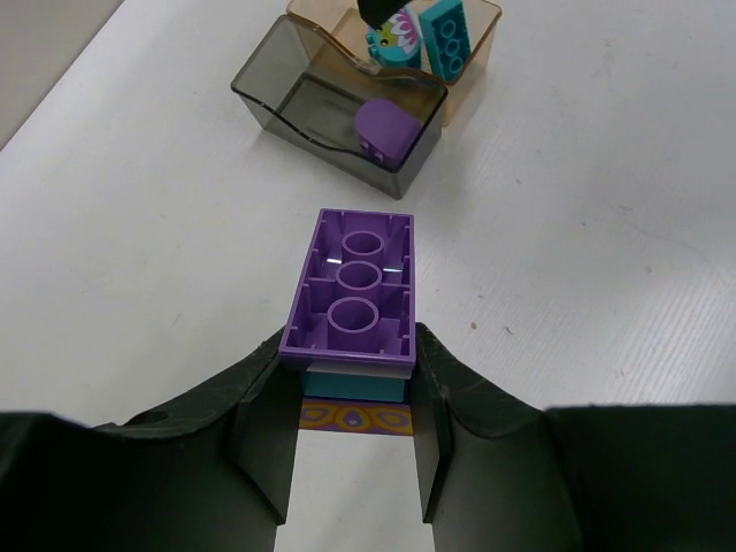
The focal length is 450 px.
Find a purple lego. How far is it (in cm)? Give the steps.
Position in the image: (351, 316)
Opposite edges: (297, 286), (414, 297)
Size in pixels = √((414 - 297)² + (297 - 286)²) = 118 px
Physical size ≈ 3.2 cm
Distance from the camera = focal length × physical size / size in pixels = 450 × 3.2 / 118 = 12.2 cm
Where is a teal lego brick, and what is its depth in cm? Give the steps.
Position in the image: (443, 23)
Opposite edges: (426, 46), (468, 35)
Size in pixels = √((468 - 426)² + (46 - 35)²) = 43 px
Physical size ≈ 3.6 cm
Distance from the camera = focal length × physical size / size in pixels = 450 × 3.6 / 43 = 37.7 cm
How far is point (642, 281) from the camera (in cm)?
34.9
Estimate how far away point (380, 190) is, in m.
0.39
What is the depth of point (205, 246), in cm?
39.9
